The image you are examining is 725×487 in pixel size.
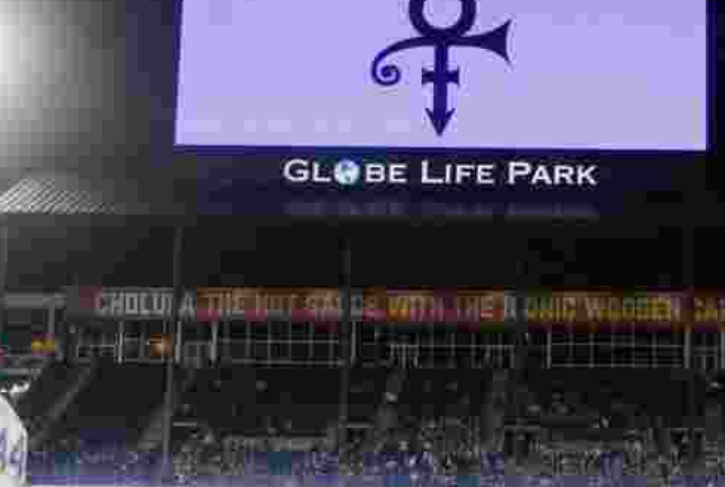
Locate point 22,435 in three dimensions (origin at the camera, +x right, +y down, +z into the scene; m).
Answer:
(-1.82, 1.03, 7.79)

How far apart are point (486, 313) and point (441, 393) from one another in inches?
145

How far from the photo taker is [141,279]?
1907 inches

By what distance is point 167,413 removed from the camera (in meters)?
37.9

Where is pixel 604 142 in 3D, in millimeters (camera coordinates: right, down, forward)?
(6015, -2503, 35645)

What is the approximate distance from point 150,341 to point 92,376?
262cm

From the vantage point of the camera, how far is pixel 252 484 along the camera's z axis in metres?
35.4

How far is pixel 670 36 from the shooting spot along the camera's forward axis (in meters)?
36.1

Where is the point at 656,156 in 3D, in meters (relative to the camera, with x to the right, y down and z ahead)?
(7.29, -2.17, 35.51)

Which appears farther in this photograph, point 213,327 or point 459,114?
point 213,327

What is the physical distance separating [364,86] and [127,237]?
35.2 feet

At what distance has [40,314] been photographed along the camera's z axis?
5084 centimetres

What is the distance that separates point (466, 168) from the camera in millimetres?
35853

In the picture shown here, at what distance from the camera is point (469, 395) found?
4397cm

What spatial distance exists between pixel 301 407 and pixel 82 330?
9088mm

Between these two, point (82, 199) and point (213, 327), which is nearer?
point (82, 199)

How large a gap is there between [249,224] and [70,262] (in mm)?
10907

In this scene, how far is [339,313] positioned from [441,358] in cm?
368

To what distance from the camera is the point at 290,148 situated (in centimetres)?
3656

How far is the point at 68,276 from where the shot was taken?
48.8 metres

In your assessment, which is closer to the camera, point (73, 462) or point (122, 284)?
point (73, 462)
